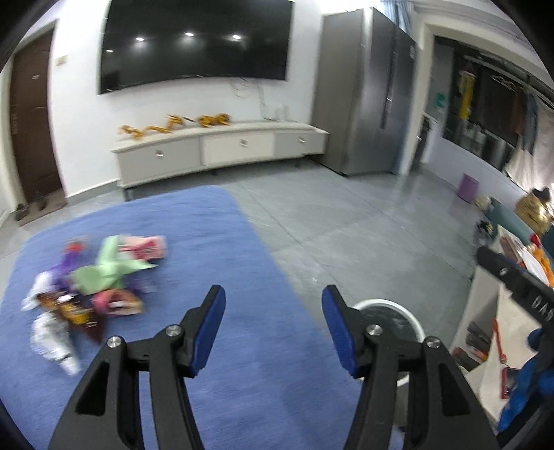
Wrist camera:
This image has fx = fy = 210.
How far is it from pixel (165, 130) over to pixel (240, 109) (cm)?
66.7 centimetres

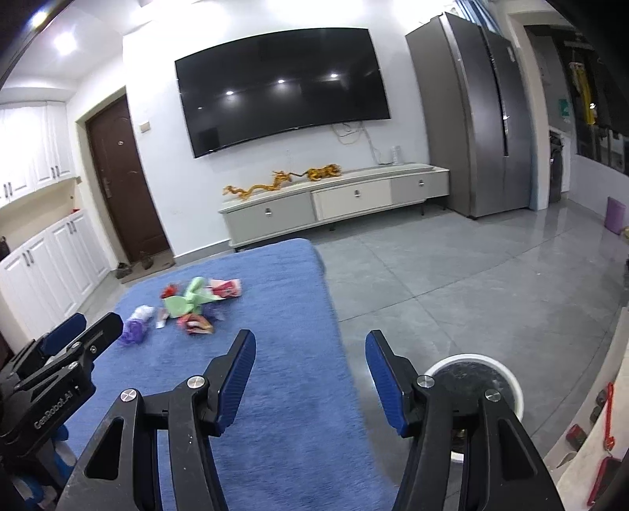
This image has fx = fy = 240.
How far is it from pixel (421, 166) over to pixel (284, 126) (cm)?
111.7 centimetres

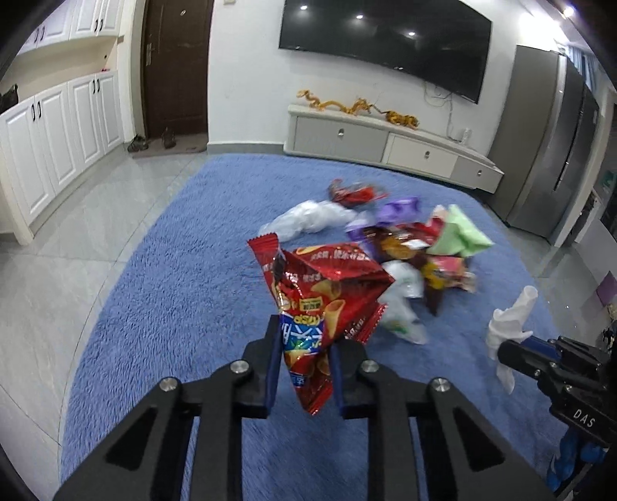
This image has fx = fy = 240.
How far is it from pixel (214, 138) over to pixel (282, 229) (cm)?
167.2 centimetres

